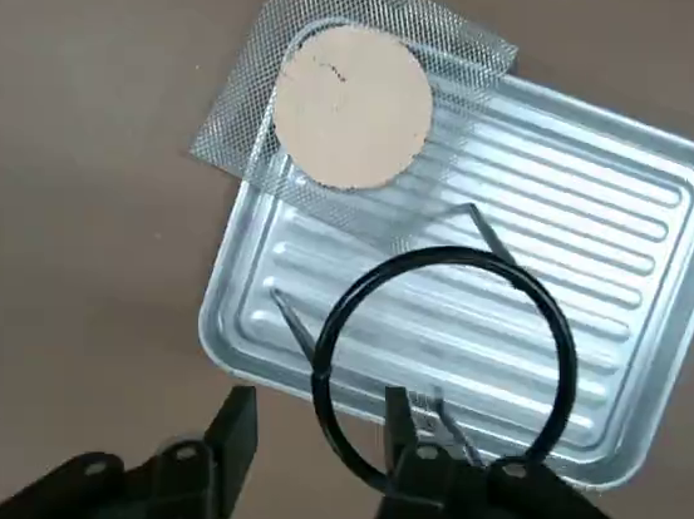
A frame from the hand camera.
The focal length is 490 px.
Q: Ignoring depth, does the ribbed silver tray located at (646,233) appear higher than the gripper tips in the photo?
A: yes
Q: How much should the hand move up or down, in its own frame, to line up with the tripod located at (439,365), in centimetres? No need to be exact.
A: down 3 centimetres
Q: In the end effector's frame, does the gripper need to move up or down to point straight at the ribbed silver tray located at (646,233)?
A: up
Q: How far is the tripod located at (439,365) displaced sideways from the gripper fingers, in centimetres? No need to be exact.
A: right 6 centimetres
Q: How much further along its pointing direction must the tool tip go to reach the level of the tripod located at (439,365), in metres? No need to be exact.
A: 0.12 metres
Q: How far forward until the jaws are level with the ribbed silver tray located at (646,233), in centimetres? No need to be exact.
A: 12 centimetres
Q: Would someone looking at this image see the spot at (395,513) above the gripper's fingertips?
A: no
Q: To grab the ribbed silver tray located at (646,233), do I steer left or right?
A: right
